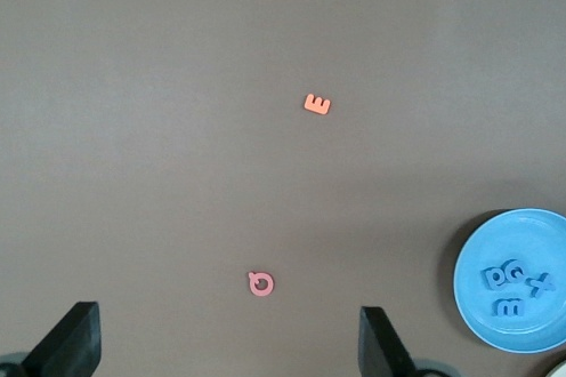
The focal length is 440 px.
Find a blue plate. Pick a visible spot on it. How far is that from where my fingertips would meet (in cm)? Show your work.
Where the fingertips would meet: at (230, 327), depth: about 16.4 cm
Blue plate: at (526, 269), depth: about 60.9 cm
Ahead = object depth - fingertip depth = 60.9 - 16.4 = 44.5 cm
Right of the fingertips: about 38.3 cm
Down from the fingertips: about 8.9 cm
Total distance = sqrt(ahead^2 + right^2 + down^2) = sqrt(44.5^2 + 38.3^2 + 8.9^2) = 59.4 cm
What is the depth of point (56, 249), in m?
0.62
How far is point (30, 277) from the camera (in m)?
0.62
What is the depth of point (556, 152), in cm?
61.1
